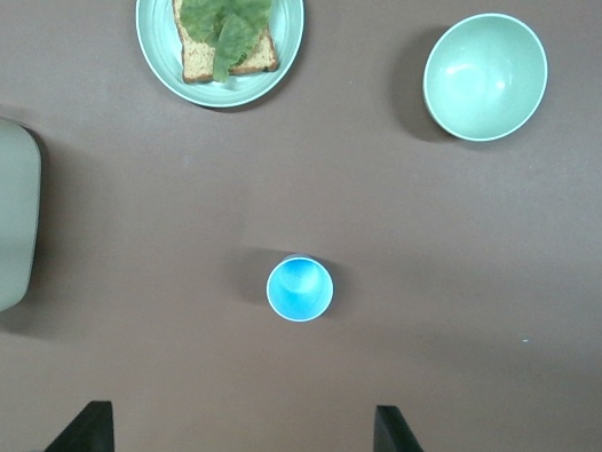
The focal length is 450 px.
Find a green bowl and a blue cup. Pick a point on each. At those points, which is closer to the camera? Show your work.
Green bowl: pixel (486, 72), depth ≈ 52.7 cm
Blue cup: pixel (300, 284), depth ≈ 59.4 cm
Comparison: 52.7 < 59.4
Answer: green bowl
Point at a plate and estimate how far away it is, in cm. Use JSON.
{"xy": [160, 44], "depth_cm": 53.9}
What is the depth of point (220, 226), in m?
0.59
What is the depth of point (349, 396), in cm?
63.2
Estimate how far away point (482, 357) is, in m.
0.61
